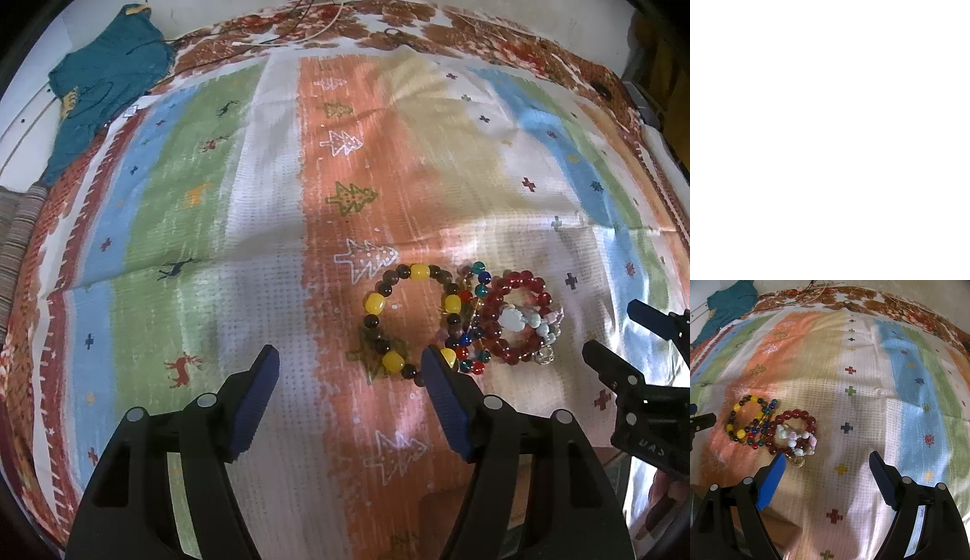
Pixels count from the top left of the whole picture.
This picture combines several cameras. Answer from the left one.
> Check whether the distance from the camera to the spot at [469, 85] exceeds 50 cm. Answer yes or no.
no
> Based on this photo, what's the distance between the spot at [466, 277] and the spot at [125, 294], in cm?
The distance is about 28.3 cm.
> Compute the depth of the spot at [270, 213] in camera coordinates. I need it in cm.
Looks like 20.2 cm.
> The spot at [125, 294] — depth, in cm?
It's roughly 17.0 cm from the lens.
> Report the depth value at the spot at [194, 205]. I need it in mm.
It's roughly 204 mm from the lens.
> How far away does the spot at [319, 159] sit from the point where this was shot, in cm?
It's 22.4 cm away.
